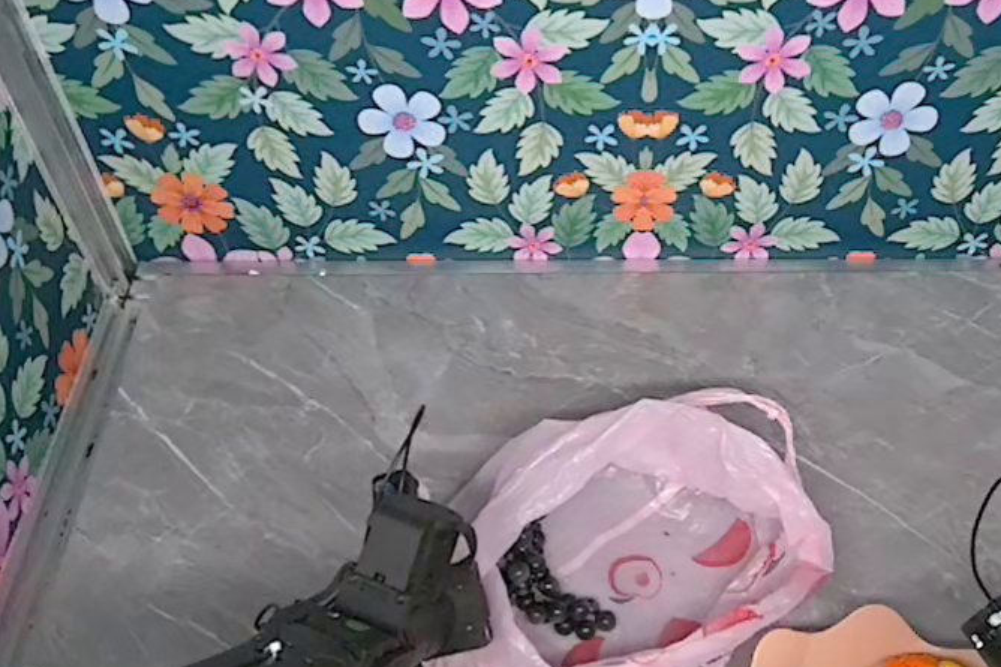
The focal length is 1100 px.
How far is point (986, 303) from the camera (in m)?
1.20
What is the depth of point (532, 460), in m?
0.95
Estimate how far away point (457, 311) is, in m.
1.20
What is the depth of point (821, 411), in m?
1.11
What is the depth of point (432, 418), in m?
1.10
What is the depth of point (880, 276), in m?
1.24
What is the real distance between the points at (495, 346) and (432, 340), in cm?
6.8
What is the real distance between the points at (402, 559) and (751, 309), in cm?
59.3
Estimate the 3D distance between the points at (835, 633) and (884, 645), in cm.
4.1
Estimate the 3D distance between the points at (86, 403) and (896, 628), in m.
0.86
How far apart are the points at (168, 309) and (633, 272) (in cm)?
51.6
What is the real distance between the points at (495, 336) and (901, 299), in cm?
45.3
